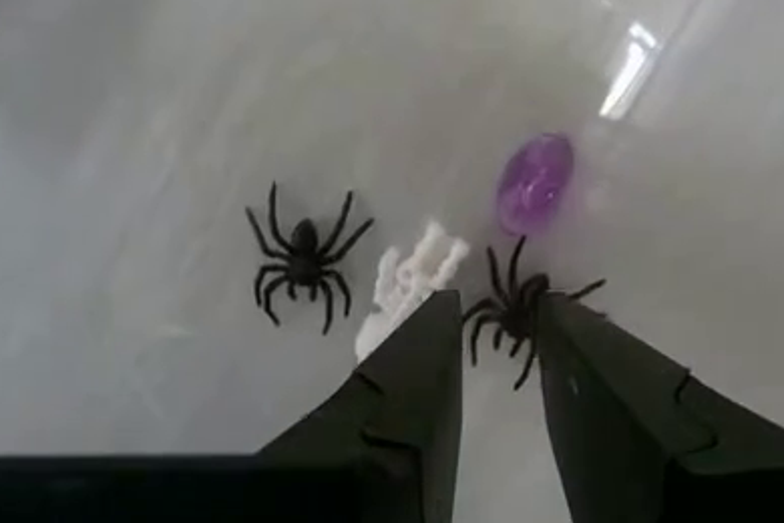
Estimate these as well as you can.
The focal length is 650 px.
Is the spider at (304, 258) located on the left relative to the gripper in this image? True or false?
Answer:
true
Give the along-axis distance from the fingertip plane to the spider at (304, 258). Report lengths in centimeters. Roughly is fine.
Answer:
4
